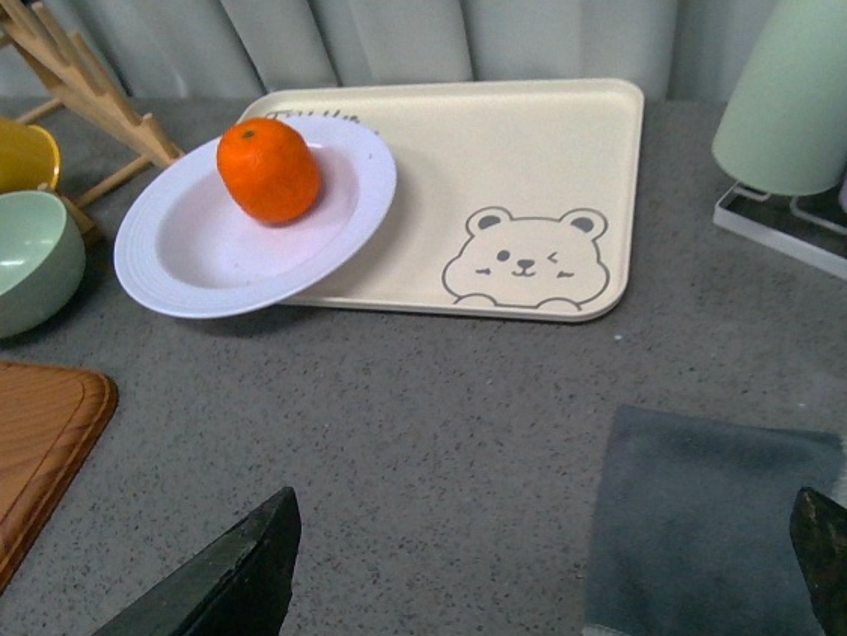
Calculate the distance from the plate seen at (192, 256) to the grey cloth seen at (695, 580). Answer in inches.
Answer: about 17.0 inches
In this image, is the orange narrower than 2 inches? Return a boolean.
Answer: false
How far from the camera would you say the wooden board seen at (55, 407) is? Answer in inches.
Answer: about 16.0 inches
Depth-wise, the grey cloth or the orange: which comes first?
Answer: the grey cloth
